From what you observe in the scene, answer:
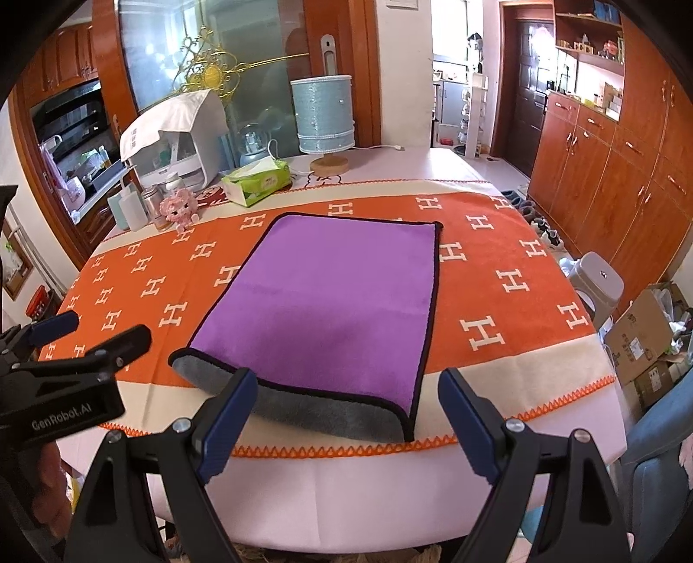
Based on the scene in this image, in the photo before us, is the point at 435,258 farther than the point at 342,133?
No

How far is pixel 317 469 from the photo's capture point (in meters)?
0.21

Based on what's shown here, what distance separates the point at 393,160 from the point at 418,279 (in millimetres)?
453

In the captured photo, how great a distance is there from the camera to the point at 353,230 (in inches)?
16.93

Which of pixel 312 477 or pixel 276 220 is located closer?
pixel 312 477

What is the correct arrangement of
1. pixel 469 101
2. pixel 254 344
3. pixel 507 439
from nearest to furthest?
pixel 507 439, pixel 254 344, pixel 469 101

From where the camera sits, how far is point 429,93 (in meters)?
0.59

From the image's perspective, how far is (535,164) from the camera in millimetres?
1548

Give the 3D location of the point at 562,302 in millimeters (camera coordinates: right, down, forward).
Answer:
(331, 8, 309)

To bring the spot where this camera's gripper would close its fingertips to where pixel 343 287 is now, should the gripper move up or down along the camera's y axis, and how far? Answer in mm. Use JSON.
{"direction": "up", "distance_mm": 50}

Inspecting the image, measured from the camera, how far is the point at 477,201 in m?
0.49

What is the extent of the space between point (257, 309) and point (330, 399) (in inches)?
6.52

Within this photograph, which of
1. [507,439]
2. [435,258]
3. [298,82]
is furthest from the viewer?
[298,82]

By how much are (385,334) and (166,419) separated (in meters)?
0.29

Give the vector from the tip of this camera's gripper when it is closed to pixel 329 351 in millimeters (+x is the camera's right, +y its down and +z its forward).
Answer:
(-21, 23, 166)

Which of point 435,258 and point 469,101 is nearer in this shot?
point 435,258

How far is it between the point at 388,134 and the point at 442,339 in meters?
0.68

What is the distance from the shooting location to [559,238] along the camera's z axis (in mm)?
1434

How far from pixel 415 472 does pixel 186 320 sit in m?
0.36

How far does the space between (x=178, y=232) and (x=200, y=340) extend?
33.3 cm

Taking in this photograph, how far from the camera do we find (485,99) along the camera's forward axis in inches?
78.55

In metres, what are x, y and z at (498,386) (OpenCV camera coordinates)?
(0.169, 0.099, 0.249)

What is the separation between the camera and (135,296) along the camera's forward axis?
1.266 feet

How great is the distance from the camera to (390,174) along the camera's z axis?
22.97 inches

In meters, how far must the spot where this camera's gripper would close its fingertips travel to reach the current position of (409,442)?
0.15

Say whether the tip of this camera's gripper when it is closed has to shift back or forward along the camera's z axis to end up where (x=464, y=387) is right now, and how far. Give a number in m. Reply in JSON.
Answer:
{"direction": "back", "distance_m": 0.026}

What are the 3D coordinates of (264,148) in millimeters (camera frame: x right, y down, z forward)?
(-218, -392, 594)
